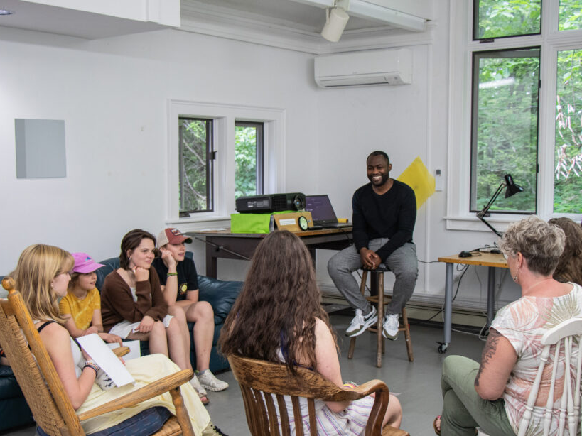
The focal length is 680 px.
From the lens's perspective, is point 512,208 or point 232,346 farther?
point 512,208

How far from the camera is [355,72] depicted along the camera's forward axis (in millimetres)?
6257

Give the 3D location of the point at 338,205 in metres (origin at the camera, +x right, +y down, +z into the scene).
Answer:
(0.47, -0.12, 6.70)

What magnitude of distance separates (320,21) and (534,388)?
478 centimetres

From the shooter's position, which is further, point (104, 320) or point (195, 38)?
point (195, 38)

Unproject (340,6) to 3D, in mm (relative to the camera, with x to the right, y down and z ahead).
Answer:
(381, -1644, 5288)

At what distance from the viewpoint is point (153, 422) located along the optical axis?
8.54 ft

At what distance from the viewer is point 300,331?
2.20 metres

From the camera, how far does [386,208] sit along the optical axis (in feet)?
17.5

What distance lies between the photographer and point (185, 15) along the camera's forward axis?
5518mm

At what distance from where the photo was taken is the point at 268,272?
7.46ft

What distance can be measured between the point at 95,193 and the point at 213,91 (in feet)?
4.77

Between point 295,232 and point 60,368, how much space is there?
320 cm

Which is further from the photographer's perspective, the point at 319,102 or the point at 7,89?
the point at 319,102

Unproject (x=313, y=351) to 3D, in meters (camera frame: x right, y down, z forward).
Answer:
(0.07, 0.43, 2.18)

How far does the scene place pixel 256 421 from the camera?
227cm

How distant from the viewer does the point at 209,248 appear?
216 inches

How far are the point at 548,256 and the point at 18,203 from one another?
3.44 metres

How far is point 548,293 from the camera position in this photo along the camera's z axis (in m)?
2.37

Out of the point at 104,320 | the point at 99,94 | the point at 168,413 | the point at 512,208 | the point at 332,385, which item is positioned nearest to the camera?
the point at 332,385

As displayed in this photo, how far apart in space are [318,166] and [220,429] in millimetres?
3656

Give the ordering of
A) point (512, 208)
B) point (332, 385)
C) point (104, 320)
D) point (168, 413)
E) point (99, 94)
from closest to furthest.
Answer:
point (332, 385), point (168, 413), point (104, 320), point (99, 94), point (512, 208)

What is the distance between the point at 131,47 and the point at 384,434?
148 inches
